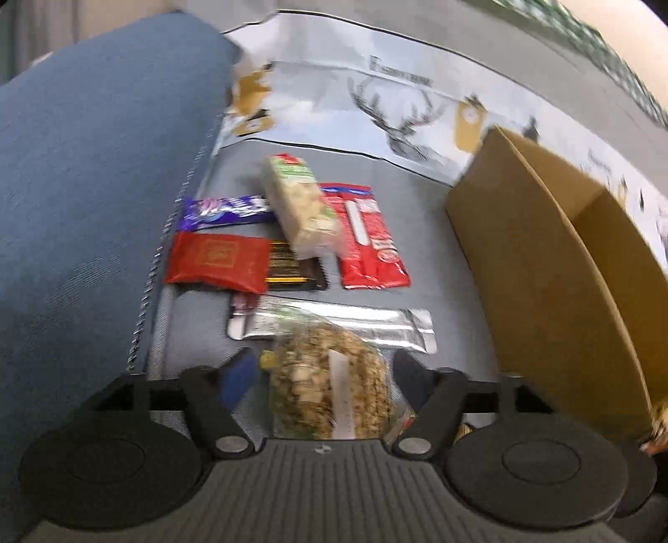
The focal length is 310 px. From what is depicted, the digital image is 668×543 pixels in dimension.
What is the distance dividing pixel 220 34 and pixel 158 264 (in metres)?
0.315

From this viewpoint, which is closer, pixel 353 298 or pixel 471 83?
pixel 353 298

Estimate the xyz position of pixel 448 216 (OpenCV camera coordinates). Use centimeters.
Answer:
(15.5, -8.0, 36.7)

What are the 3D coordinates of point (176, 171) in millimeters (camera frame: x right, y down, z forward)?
(-121, -88, 220)

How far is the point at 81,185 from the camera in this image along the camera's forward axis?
101 mm

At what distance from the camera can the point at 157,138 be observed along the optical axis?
0.168 metres

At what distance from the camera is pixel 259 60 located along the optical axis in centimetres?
33.8

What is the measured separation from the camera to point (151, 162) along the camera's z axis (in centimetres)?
16.5

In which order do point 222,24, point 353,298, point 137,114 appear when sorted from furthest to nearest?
point 222,24 → point 353,298 → point 137,114

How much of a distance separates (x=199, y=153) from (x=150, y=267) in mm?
157

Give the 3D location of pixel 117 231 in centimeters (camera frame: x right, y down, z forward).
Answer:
(-10.7, -2.5, 13.2)

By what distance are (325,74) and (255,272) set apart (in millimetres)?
391

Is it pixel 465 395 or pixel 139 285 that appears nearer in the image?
pixel 465 395

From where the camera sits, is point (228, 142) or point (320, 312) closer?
point (320, 312)

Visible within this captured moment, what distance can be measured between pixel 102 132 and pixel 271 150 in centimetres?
26.1

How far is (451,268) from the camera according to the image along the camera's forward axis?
0.311m

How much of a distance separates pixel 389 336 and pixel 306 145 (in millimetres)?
266

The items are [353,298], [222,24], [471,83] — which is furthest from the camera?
[471,83]

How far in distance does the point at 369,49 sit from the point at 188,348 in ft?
1.669

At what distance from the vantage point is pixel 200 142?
280 mm

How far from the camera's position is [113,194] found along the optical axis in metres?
0.125

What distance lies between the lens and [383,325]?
0.801 ft

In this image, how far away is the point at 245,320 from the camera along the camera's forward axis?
0.218m
